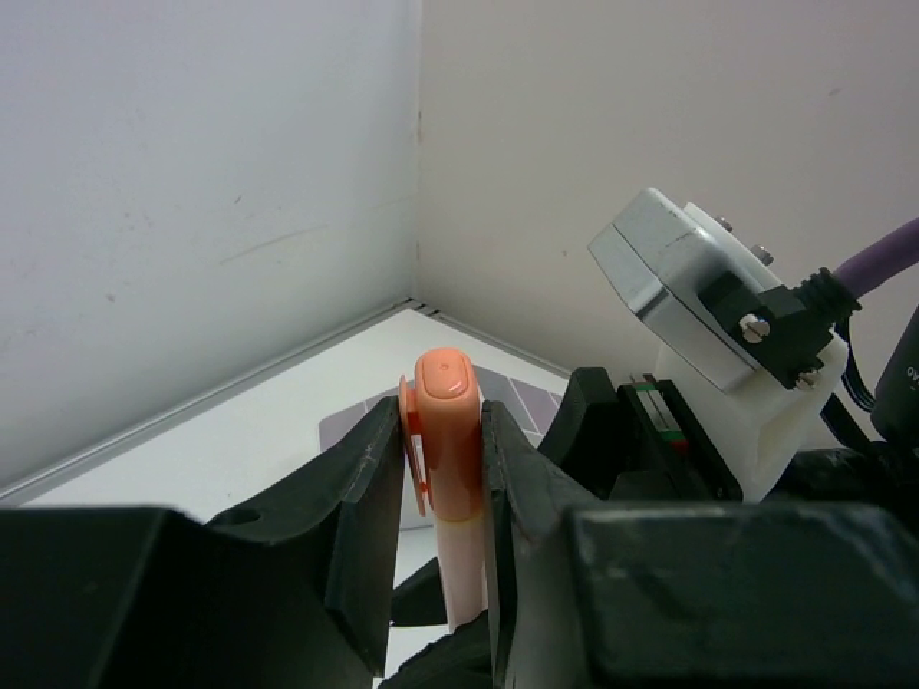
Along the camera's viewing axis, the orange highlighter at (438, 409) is 4.8 inches out.
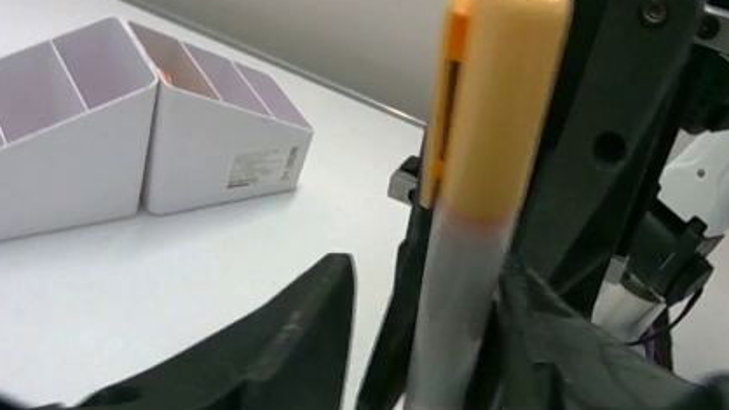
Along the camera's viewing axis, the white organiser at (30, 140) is 17.8 inches out.
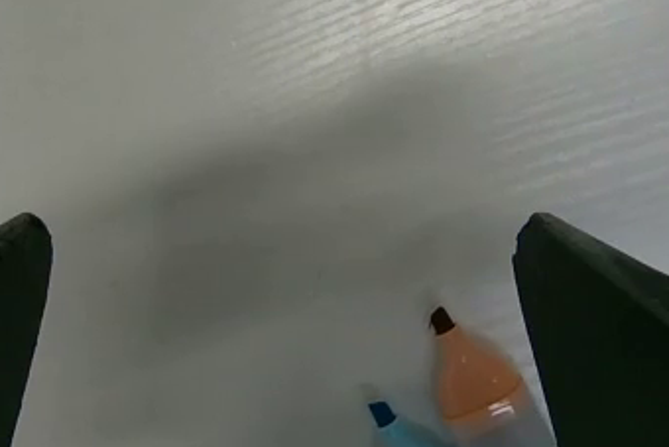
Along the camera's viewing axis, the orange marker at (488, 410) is 7.6 inches out.
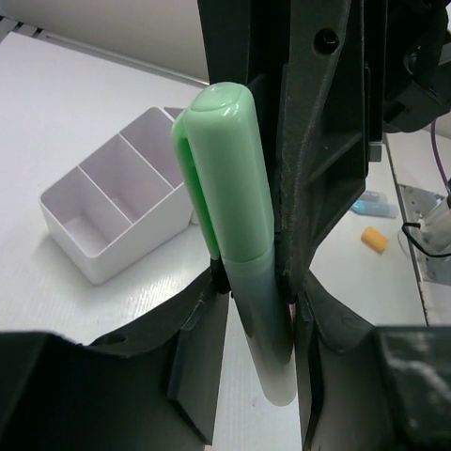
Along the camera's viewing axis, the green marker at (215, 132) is 3.1 inches out.
